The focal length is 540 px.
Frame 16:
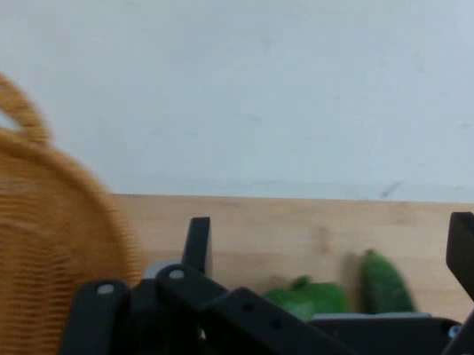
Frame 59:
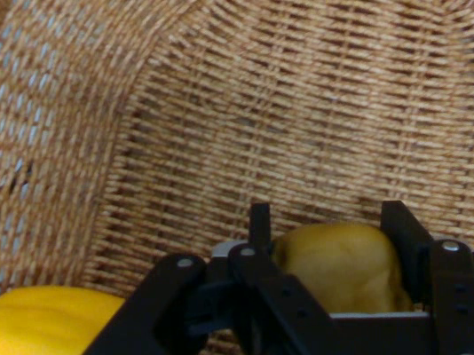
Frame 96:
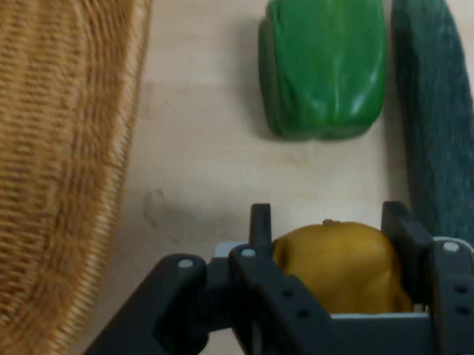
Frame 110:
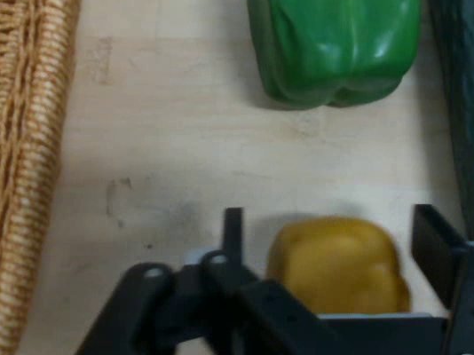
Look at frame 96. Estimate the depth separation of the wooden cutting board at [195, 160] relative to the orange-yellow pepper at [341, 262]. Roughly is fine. The wooden cutting board at [195, 160] sits deeper in the scene than the orange-yellow pepper at [341, 262], by 16 centimetres.
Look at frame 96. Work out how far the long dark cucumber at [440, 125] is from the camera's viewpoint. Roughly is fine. Measured from the camera, the long dark cucumber at [440, 125] is 31 centimetres away.
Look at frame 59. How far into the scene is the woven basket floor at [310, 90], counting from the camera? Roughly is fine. Seen from the camera, the woven basket floor at [310, 90] lies at a depth of 23 centimetres.
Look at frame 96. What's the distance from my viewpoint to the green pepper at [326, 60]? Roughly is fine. From where the picture was taken, the green pepper at [326, 60] is about 28 centimetres away.
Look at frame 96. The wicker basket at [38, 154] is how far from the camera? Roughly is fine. Along the camera's viewing axis, the wicker basket at [38, 154] is 31 centimetres out.
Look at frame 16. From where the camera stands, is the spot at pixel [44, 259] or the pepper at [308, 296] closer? When the spot at pixel [44, 259] and the pepper at [308, 296] are compared by distance to the camera, the closer is the pepper at [308, 296].
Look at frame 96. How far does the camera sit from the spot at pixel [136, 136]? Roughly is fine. Seen from the camera, the spot at pixel [136, 136] lies at a depth of 33 centimetres.
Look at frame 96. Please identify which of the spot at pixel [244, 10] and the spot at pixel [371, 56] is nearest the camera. In the depth comparison of the spot at pixel [244, 10] and the spot at pixel [371, 56], the closer one is the spot at pixel [371, 56].
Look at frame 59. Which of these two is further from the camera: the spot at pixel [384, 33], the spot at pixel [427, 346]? Of the spot at pixel [384, 33] and the spot at pixel [427, 346], the one with the larger depth is the spot at pixel [384, 33].
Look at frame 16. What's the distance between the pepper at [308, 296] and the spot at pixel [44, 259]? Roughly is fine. The 3D distance between the pepper at [308, 296] and the spot at pixel [44, 259] comes to 19 centimetres.
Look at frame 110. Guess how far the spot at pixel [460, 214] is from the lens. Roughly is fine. The spot at pixel [460, 214] is at a depth of 24 centimetres.
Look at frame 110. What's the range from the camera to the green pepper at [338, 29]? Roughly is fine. The green pepper at [338, 29] appears at a camera distance of 20 centimetres.
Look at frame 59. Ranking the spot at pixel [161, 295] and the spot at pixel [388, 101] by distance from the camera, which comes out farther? Looking at the spot at pixel [161, 295] and the spot at pixel [388, 101], the one further back is the spot at pixel [388, 101].
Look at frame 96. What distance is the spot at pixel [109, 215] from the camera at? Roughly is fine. Seen from the camera, the spot at pixel [109, 215] lies at a depth of 24 centimetres.
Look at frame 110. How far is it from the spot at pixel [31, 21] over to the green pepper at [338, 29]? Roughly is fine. Between the spot at pixel [31, 21] and the green pepper at [338, 29], the distance is 14 centimetres.
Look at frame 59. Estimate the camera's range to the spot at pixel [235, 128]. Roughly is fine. The scene depth at the spot at pixel [235, 128] is 23 centimetres.
